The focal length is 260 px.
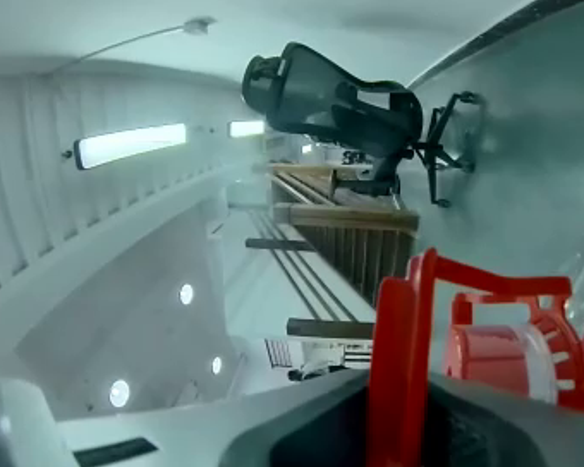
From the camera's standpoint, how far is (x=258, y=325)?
3.32 m

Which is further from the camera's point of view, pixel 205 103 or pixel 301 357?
pixel 301 357

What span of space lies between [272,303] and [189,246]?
4.52 metres

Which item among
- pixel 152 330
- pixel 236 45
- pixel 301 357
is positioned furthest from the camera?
pixel 301 357

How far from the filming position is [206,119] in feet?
11.56

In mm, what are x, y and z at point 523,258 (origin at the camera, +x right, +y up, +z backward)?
(736, -78, -613)

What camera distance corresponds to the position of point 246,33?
1278mm

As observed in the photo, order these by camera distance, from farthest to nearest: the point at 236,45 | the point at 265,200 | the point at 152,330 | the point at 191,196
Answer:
1. the point at 265,200
2. the point at 152,330
3. the point at 191,196
4. the point at 236,45

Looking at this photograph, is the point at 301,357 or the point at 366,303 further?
the point at 301,357

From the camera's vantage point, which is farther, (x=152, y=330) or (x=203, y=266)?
(x=203, y=266)

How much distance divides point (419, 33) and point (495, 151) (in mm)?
683

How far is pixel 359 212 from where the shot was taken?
2250 mm

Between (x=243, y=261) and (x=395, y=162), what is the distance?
13.133 ft

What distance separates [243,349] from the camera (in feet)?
34.52

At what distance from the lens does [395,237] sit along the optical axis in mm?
2493

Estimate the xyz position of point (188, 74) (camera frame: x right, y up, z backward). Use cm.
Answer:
(-114.4, 158.0, -254.6)

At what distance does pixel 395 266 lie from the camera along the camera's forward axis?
8.507 ft

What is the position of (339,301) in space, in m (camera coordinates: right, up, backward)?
(0.616, -0.937, -3.475)

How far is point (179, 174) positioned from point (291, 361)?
335.95 inches

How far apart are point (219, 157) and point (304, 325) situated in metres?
2.65

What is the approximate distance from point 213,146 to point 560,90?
390.7 cm

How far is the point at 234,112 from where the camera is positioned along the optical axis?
415.1 cm

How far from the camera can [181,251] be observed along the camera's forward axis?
7051 millimetres
